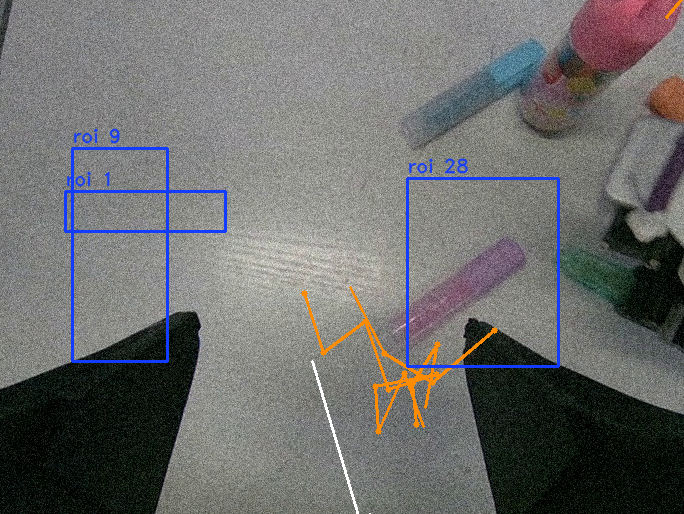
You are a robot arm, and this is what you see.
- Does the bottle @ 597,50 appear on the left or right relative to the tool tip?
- right
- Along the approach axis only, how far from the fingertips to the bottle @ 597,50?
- about 16.7 cm
